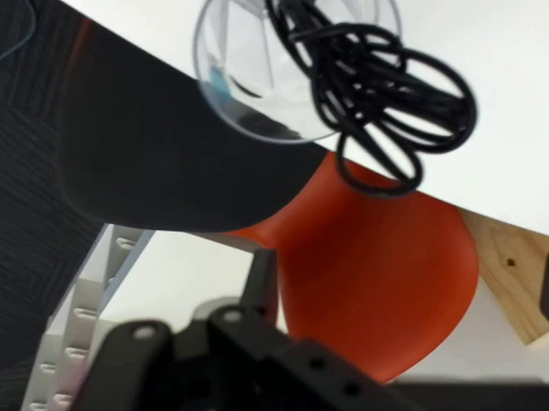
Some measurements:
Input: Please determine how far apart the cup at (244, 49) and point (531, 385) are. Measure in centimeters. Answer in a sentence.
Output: Between the cup at (244, 49) and point (531, 385), the distance is 33 cm.
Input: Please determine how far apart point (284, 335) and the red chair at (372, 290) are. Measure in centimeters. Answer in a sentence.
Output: Between point (284, 335) and the red chair at (372, 290), the distance is 65 cm.
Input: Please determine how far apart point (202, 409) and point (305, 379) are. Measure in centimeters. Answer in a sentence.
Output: Between point (202, 409) and point (305, 379), the distance is 4 cm.
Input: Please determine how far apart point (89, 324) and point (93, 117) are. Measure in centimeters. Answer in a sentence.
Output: Between point (89, 324) and point (93, 117), the distance is 83 cm.
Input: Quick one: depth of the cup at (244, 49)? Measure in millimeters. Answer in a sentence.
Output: The cup at (244, 49) has a depth from the camera of 375 mm.
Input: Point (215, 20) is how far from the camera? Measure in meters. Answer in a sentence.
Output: The depth of point (215, 20) is 0.36 m.
